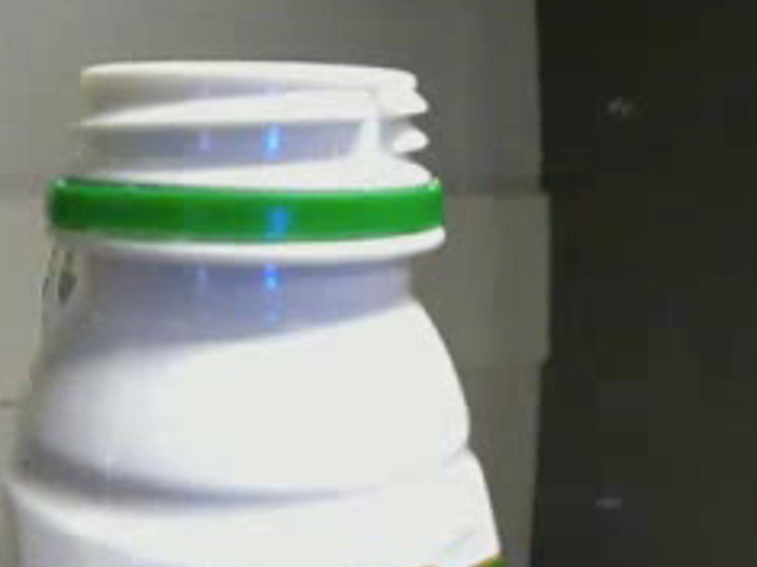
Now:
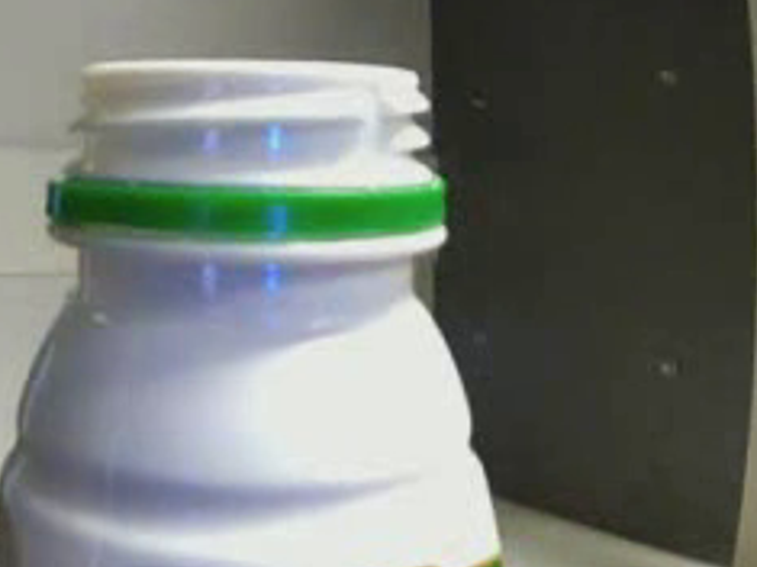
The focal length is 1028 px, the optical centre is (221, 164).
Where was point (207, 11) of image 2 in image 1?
out of view
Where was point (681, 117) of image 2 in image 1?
out of view
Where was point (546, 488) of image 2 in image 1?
out of view
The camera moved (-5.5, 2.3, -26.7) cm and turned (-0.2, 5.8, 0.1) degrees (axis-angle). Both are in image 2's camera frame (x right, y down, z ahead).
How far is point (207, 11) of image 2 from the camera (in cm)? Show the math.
Same point in image 1: out of view, so can't triangulate
Estimated depth ≈ 61.6 cm
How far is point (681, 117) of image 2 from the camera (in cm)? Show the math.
Same point in image 1: out of view, so can't triangulate
Estimated depth ≈ 46.9 cm
